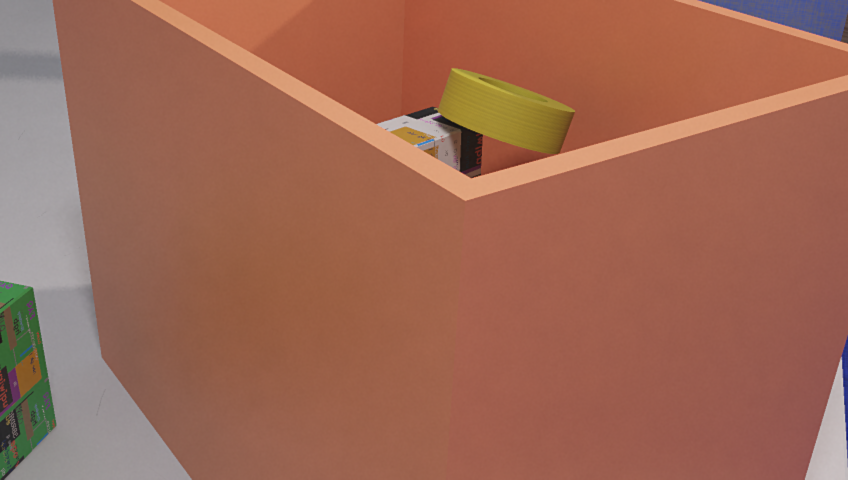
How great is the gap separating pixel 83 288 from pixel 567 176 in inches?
17.15

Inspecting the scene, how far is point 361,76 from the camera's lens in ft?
1.806

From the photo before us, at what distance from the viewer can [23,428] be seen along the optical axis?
1.487 ft

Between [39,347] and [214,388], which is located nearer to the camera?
[214,388]

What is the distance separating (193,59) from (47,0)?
3.136 feet

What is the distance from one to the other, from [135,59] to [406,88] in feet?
0.725

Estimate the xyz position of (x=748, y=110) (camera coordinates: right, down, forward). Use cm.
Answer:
(9.4, -3.8, 28.2)

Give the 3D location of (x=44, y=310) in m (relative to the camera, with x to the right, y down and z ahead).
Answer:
(-0.224, 0.042, 0.572)

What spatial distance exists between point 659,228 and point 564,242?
38mm

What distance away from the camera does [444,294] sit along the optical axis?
0.237m

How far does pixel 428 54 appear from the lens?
0.542 meters

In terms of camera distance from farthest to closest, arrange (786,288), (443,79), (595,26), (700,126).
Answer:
(443,79) > (595,26) > (786,288) > (700,126)

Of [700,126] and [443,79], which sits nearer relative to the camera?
[700,126]

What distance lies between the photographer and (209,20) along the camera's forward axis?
481mm

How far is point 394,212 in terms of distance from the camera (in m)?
0.246

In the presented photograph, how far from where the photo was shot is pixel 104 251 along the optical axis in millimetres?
475

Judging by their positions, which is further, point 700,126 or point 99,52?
point 99,52

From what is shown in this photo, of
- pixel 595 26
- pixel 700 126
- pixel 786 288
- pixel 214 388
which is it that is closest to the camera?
pixel 700 126

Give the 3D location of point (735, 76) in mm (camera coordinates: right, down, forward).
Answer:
(122, -64, 381)

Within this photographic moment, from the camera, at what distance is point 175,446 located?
0.460 metres

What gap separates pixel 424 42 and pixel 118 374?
245 mm

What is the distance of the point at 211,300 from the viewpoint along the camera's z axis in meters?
0.371

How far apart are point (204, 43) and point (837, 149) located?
209 millimetres
